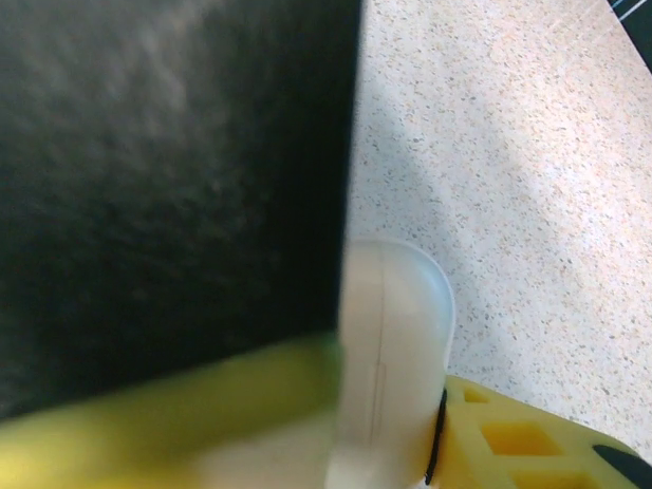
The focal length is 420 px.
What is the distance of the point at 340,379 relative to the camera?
0.219 feet

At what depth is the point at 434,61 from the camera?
38.3 centimetres

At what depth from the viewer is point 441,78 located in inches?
14.95

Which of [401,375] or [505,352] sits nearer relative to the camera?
[401,375]

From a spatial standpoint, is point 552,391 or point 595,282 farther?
point 595,282

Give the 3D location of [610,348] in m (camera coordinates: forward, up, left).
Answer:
(0.346, -0.087, -0.240)

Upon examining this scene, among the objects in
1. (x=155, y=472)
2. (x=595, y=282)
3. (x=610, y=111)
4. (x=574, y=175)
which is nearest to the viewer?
(x=155, y=472)

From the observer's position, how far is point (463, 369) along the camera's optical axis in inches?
11.84

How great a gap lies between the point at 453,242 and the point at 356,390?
28.2 centimetres

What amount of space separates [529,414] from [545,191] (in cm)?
35.7

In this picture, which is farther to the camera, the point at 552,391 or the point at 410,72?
the point at 410,72

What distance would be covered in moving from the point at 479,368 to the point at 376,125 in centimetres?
20.6

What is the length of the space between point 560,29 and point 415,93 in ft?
0.746

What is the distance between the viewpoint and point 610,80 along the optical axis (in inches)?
17.91

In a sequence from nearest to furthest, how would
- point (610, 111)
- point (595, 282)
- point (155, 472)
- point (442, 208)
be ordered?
point (155, 472), point (442, 208), point (595, 282), point (610, 111)

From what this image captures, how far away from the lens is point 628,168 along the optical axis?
42.1 cm

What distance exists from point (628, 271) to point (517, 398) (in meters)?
0.177

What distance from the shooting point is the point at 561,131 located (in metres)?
0.407

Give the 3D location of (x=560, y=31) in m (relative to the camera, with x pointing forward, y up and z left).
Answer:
(0.455, 0.235, -0.258)

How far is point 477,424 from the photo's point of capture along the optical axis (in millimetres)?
69

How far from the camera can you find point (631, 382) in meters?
0.342

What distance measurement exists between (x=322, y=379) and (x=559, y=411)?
32.5 cm

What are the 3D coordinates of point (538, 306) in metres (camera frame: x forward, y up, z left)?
(0.337, -0.051, -0.173)
